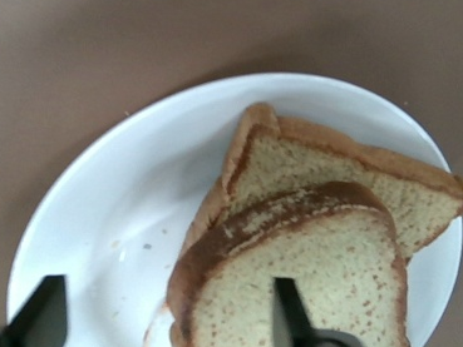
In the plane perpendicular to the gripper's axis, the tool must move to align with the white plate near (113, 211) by 31mm to the left and 12mm up.
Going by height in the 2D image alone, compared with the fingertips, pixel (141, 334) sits lower.
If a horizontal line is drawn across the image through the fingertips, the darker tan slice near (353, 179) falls above it.
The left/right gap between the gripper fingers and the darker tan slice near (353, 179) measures 76mm to the right.
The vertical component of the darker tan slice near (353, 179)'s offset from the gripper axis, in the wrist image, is 30mm up.
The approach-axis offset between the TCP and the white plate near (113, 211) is 62mm.
